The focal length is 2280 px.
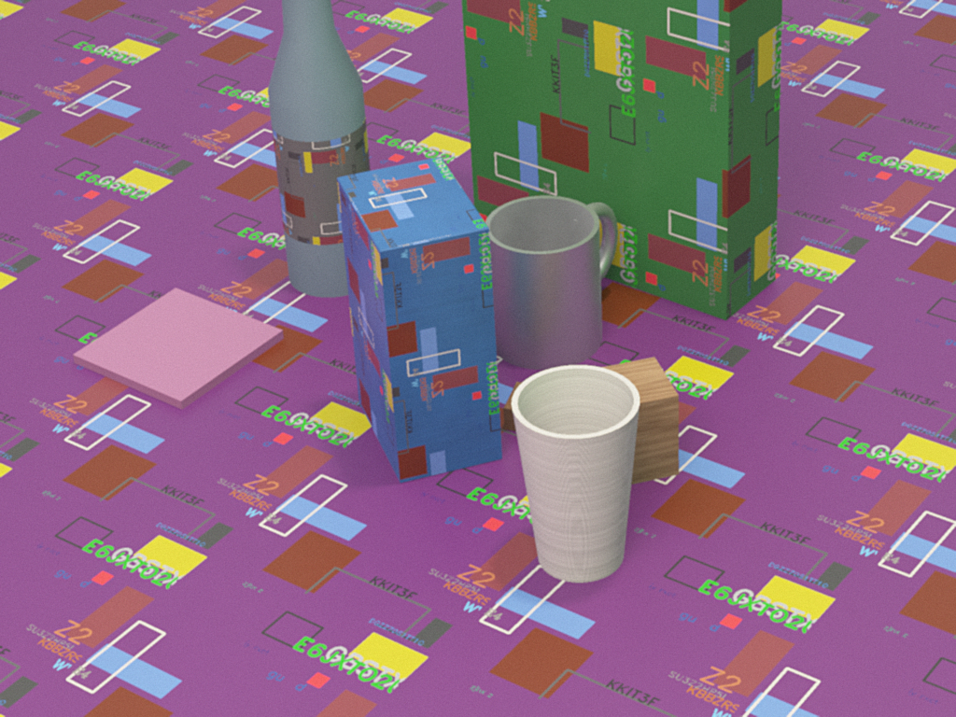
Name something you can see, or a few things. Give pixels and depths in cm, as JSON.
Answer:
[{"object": "box", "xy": [422, 317], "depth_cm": 126.2}, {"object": "tile", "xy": [178, 347], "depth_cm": 143.9}]

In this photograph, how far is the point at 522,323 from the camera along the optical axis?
4.569ft

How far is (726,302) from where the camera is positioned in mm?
1434

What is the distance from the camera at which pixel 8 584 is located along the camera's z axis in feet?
4.133

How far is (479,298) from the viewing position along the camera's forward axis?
1267 mm

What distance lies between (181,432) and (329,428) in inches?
3.50

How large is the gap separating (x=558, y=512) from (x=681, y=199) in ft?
0.950

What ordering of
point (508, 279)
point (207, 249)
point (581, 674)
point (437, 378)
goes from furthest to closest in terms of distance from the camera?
point (207, 249) > point (508, 279) > point (437, 378) > point (581, 674)

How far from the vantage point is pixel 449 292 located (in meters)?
1.259

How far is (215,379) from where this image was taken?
140.9 centimetres

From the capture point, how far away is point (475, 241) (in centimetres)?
124.7

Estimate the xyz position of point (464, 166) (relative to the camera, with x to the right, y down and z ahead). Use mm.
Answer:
(-10, -137, 1627)

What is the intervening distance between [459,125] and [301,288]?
24.5 cm

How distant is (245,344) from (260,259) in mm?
113

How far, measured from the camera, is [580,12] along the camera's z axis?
4.582ft

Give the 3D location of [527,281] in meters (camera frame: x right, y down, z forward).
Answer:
(0.030, -0.046, 1.374)

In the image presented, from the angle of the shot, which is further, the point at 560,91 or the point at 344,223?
the point at 560,91

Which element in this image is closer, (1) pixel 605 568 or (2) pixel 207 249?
(1) pixel 605 568
